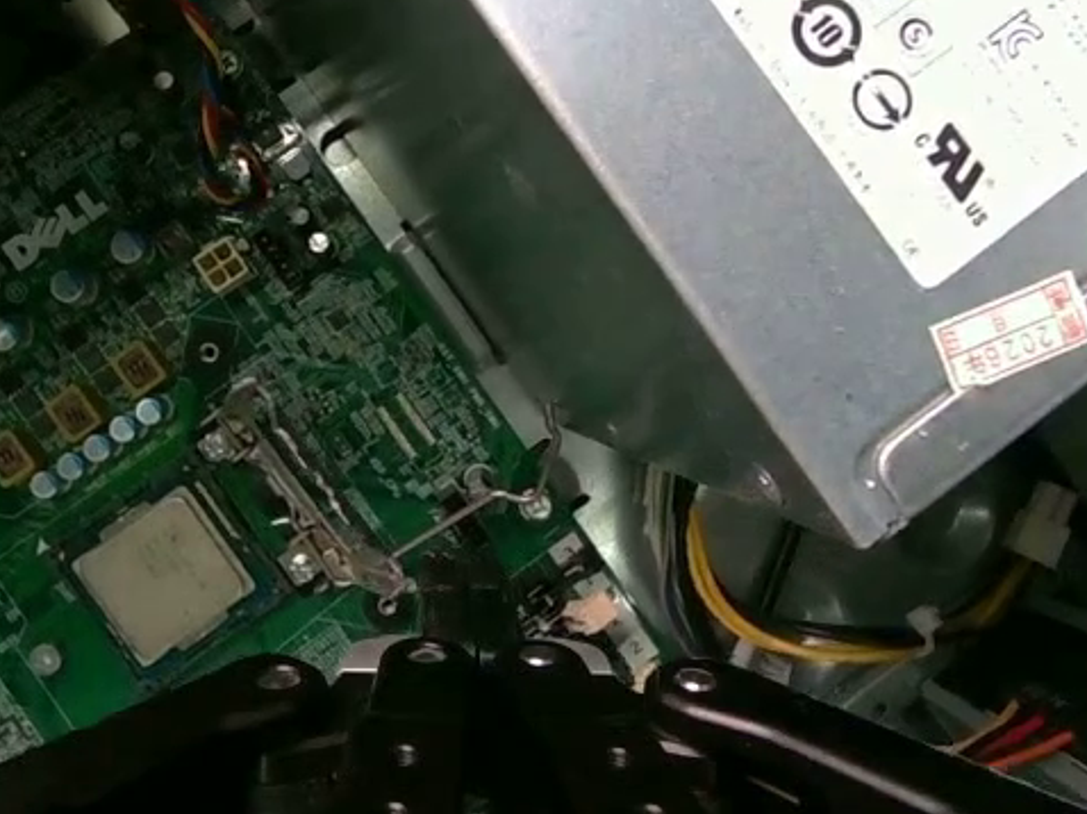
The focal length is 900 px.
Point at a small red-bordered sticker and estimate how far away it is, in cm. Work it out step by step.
Position in the image: (1040, 321)
Edges: (941, 363), (1085, 304)
Apparent size = √((1085 - 941)² + (363 - 304)²) = 156 px
Real size ≈ 1.5 cm
Distance = focal length · real size / apparent size = 900 · 1.5 / 156 = 8.7 cm
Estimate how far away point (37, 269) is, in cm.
21.9
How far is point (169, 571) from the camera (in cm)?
21.2
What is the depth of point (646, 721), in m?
0.104
